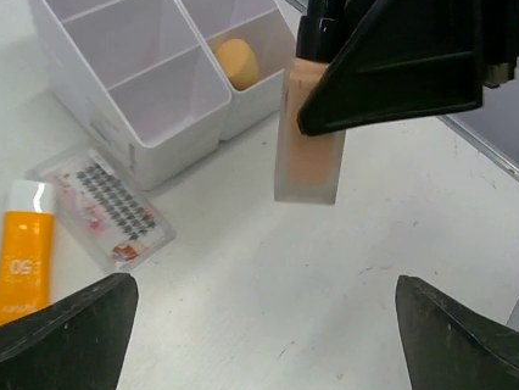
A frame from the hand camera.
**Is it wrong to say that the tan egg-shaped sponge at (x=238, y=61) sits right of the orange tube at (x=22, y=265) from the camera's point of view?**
no

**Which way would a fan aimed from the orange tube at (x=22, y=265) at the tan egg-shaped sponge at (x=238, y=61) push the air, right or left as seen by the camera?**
right

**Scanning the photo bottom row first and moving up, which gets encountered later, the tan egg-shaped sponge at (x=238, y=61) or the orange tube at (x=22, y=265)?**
the tan egg-shaped sponge

